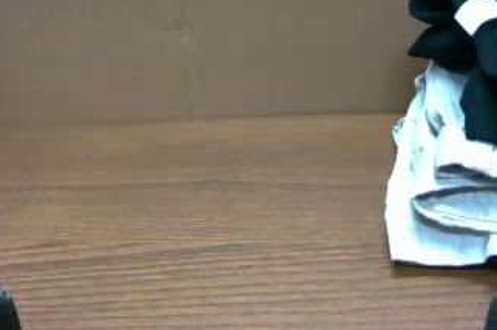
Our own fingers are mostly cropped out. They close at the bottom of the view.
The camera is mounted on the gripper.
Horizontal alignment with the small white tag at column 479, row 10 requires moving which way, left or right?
From what I can see, right.
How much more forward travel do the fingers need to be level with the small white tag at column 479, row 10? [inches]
11.8 in or so.
